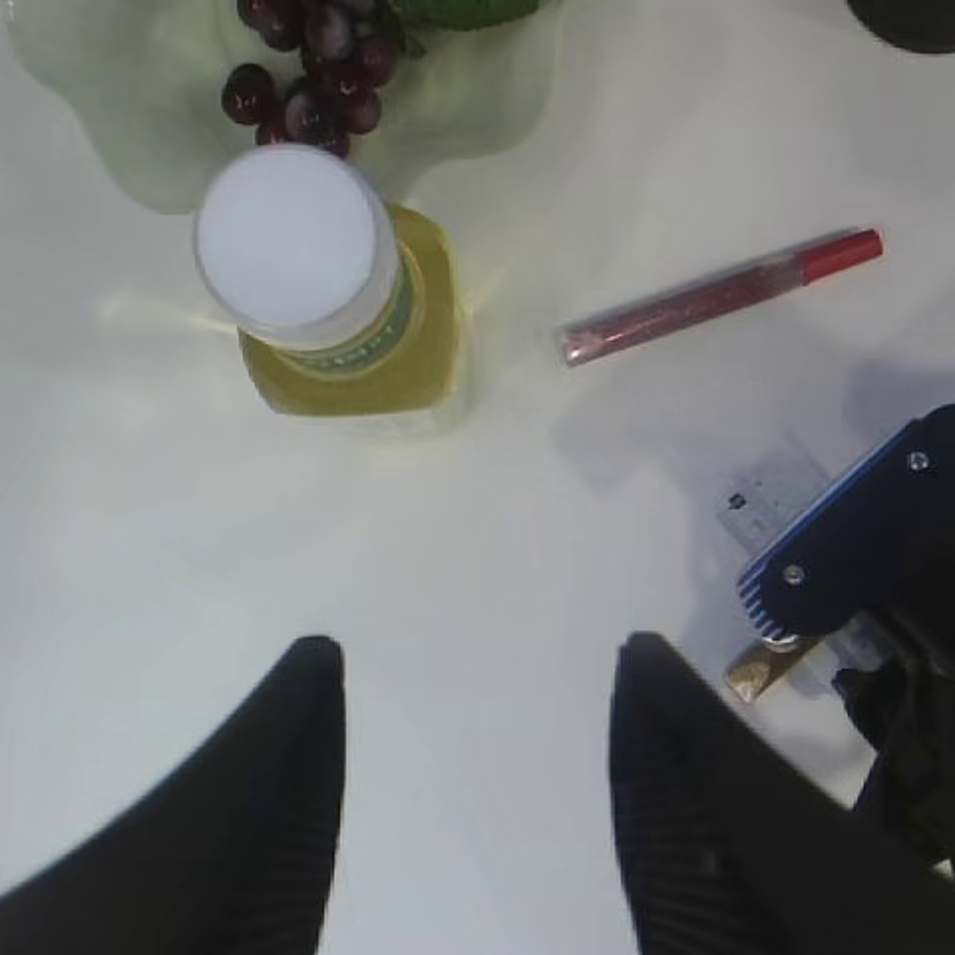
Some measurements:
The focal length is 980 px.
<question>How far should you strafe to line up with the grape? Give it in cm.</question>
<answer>6 centimeters to the left</answer>
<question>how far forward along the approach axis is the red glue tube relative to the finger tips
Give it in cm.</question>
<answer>~28 centimeters</answer>
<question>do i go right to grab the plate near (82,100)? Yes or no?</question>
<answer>no</answer>
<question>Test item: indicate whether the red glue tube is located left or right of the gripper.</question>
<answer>right</answer>
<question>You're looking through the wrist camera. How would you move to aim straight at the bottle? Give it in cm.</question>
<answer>3 centimeters to the left, 3 centimeters up</answer>
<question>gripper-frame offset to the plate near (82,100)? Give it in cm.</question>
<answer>14 centimeters to the left, 6 centimeters up, 28 centimeters forward</answer>
